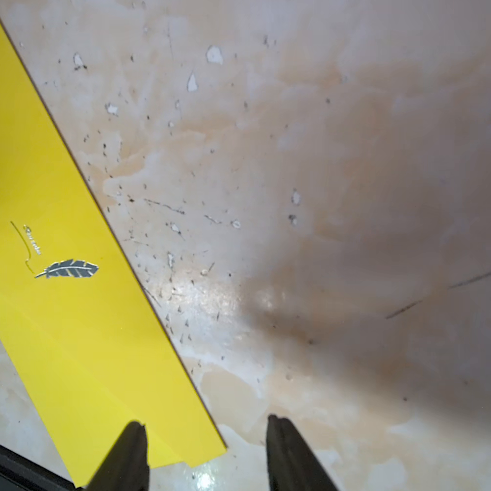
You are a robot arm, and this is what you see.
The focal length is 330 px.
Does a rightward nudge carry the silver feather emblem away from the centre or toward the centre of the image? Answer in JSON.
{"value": "toward the centre"}
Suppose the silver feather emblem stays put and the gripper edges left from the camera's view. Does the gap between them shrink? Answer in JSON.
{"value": "yes"}
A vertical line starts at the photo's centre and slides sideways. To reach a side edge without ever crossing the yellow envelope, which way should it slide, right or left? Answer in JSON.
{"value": "right"}
